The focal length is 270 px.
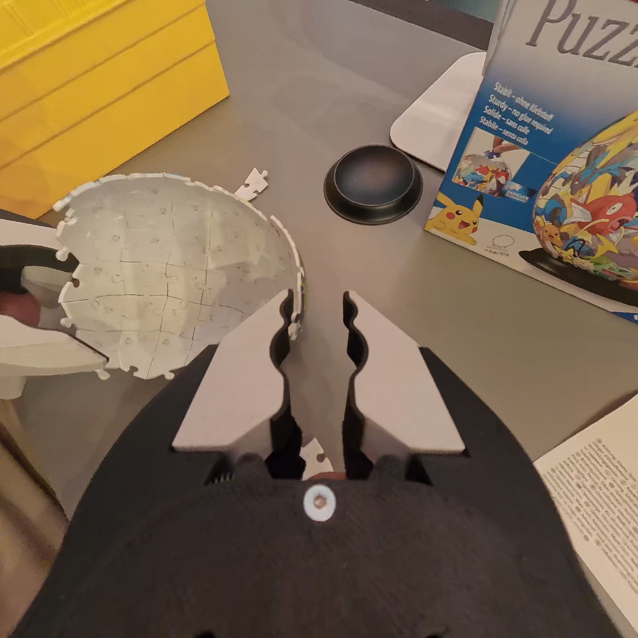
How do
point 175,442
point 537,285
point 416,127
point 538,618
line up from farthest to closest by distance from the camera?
point 416,127 > point 537,285 > point 175,442 > point 538,618

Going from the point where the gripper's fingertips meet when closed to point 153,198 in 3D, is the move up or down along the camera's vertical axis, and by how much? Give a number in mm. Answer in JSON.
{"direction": "up", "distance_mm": 53}

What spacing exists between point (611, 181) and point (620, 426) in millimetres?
146

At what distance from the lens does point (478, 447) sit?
0.207 feet

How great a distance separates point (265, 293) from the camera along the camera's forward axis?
182mm

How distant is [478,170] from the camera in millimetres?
163

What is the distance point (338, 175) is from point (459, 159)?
0.368ft

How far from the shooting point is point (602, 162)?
0.416ft

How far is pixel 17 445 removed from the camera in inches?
9.06

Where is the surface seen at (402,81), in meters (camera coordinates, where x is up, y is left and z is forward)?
(0.264, -0.093, 0.298)

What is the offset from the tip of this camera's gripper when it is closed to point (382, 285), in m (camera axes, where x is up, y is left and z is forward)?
(0.013, -0.052, 0.066)

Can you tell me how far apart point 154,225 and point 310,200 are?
0.468 feet

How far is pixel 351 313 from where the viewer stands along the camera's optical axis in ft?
0.399

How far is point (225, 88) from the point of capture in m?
0.310

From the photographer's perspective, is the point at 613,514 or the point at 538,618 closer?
the point at 538,618

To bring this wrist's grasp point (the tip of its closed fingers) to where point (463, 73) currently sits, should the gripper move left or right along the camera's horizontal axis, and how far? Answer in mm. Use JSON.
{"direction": "right", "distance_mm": 153}

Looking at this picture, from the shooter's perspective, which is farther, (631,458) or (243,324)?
(631,458)

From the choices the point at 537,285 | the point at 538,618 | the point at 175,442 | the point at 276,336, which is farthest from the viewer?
the point at 537,285

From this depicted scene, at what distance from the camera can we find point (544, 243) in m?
0.177

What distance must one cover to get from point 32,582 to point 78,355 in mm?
188

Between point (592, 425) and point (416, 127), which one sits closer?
point (592, 425)

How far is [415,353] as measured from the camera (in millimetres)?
91

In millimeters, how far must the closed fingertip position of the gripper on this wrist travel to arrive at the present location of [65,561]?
128

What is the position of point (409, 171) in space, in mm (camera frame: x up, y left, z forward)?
(131, -81, 239)

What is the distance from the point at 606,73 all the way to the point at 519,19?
0.040 meters

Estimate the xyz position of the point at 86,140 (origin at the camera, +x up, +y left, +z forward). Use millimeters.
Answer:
(175, 227, 261)
